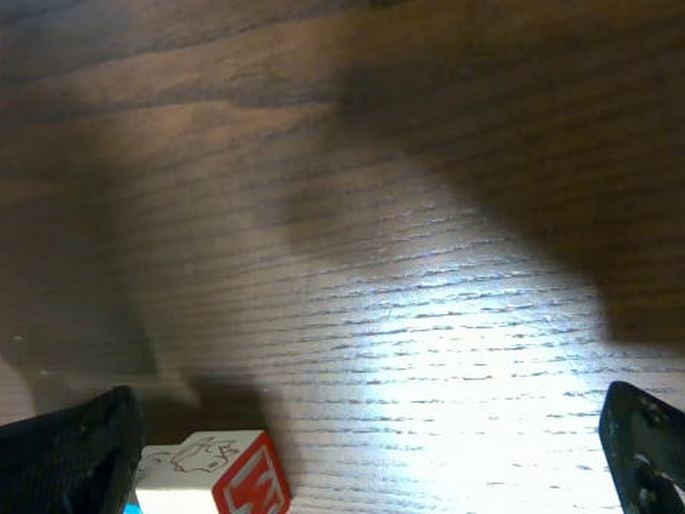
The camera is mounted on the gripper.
Camera-wise, the point at <124, 374> or the point at <201, 154>, which is closer?
Answer: the point at <201, 154>
Camera-wise, the point at <604, 291> or the point at <453, 489>, which is closer?
Answer: the point at <604, 291>
depth of the point at <366, 127>
Report lengths in centimetres.
Answer: around 11.7 cm
Looking at this photo, what's the depth of the point at <390, 423>? Report lengths in centimetres.
Answer: around 13.6 cm
i need the depth for the point at <321, 124>
Report lengths in centimetres.
Answer: around 12.2 cm
